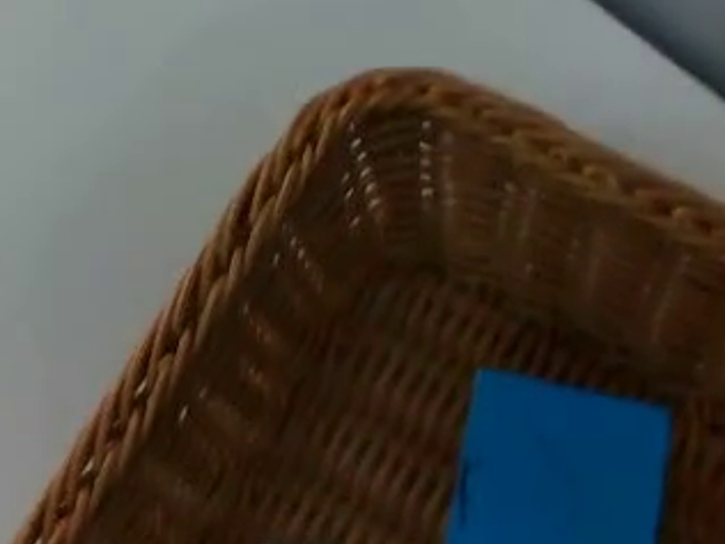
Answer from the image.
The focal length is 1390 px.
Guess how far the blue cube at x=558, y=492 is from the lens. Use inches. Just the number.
13.8
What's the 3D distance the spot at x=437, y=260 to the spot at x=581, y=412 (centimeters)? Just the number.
8.4
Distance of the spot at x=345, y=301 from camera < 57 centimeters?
yes
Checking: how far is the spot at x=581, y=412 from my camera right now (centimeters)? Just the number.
35.8
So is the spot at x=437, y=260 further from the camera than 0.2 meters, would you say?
yes
